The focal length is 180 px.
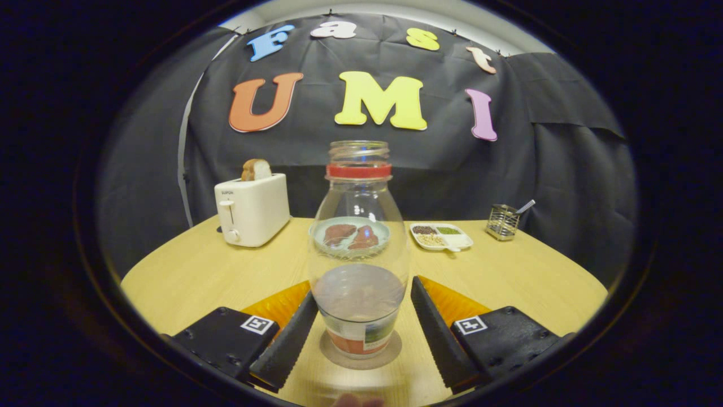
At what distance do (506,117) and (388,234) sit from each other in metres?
1.05

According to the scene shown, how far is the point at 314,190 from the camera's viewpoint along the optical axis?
0.61m

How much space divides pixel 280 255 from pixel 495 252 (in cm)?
51.4

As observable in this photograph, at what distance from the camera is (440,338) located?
0.219 feet

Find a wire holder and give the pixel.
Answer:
[502,222]

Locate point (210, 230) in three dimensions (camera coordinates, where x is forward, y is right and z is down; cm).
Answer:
(37.6, -43.6, 6.5)

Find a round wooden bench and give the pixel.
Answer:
[186, 271]

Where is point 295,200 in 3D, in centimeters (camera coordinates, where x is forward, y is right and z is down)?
(60.5, -24.5, -3.8)

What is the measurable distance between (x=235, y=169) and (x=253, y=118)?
0.757ft

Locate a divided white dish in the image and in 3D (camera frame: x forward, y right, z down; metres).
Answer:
[441, 236], at (0.460, 0.200, 0.079)

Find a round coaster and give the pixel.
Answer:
(390, 355)

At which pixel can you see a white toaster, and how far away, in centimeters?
(252, 210), 32.6 centimeters

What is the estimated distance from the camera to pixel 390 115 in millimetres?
579

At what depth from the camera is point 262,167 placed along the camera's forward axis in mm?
403

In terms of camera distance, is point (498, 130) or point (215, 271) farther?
point (498, 130)

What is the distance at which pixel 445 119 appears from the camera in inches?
23.76

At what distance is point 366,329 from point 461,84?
99.9 cm

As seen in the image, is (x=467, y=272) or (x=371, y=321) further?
(x=467, y=272)

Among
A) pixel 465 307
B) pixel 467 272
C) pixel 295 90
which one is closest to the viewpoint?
pixel 465 307

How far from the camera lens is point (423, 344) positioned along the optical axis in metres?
0.17

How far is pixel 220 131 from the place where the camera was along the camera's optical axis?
49.6 cm

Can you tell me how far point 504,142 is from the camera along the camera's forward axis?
654 millimetres

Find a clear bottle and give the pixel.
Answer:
[358,249]
